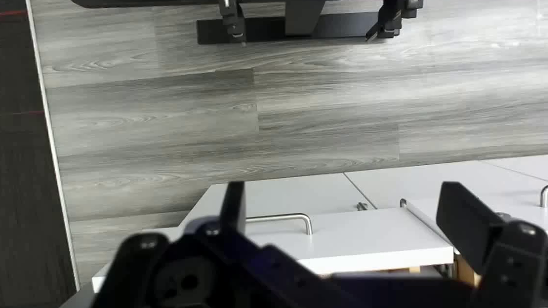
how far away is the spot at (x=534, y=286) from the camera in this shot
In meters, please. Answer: I'd say 0.085 m.
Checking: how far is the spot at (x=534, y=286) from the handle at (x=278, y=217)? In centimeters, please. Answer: Best guess: 43.8 cm.
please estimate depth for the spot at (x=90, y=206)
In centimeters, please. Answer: That's 115.9 cm.
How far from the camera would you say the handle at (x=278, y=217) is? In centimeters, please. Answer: I'd say 51.5 cm.
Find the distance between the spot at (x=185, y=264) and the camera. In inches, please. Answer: About 4.4 in.
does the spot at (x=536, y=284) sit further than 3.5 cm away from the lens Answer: yes
